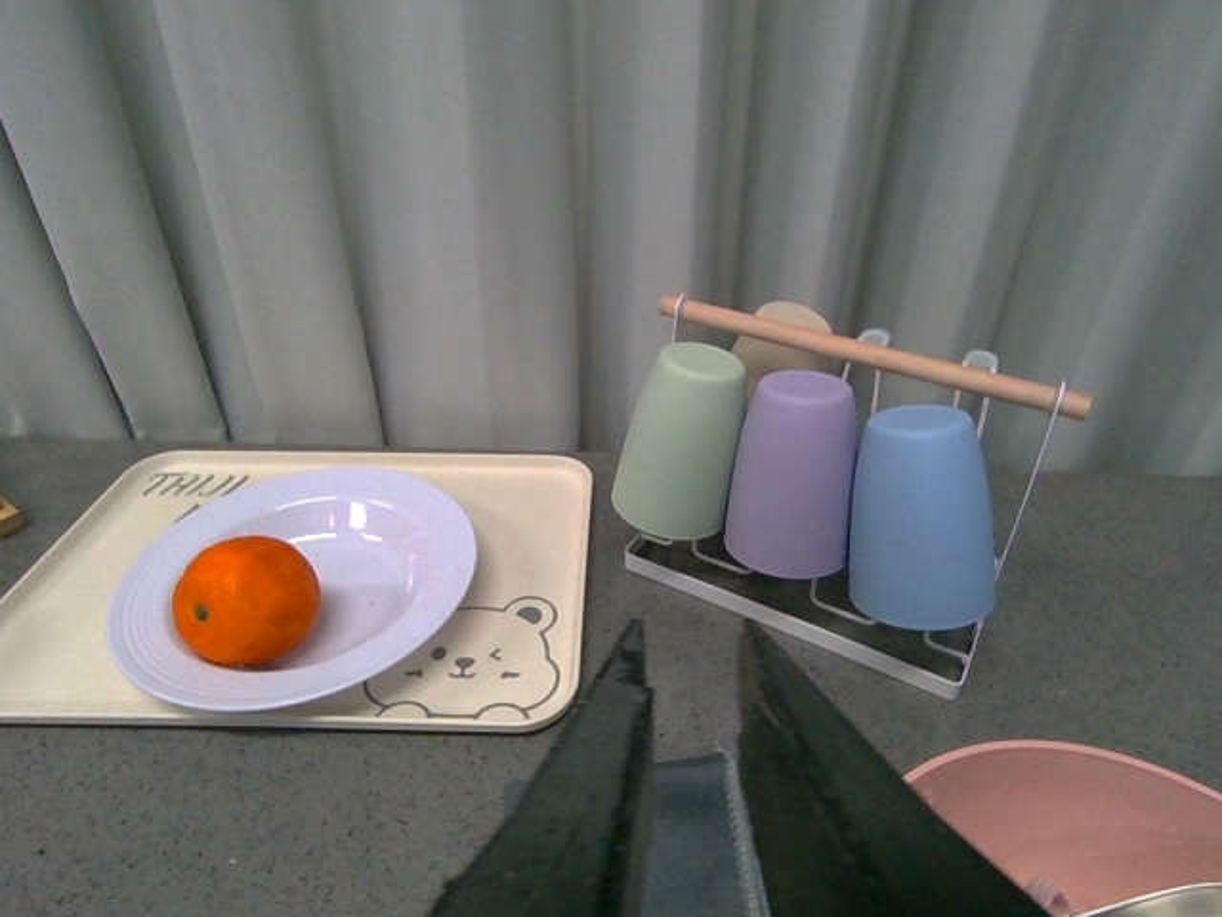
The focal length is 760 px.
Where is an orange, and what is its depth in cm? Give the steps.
Location: (249, 597)
Edge pixels: (217, 543), (274, 657)
Span in pixels = sqrt((274 - 217)^2 + (657 - 543)^2) = 127 px
Actual span ≈ 7.3 cm
Depth = focal length * actual span / span in pixels = 760 * 7.3 / 127 = 43.7 cm
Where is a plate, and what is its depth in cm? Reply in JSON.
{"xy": [388, 539], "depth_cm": 55.5}
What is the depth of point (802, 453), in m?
0.418
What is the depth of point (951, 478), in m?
0.387
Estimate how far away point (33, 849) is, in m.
0.366
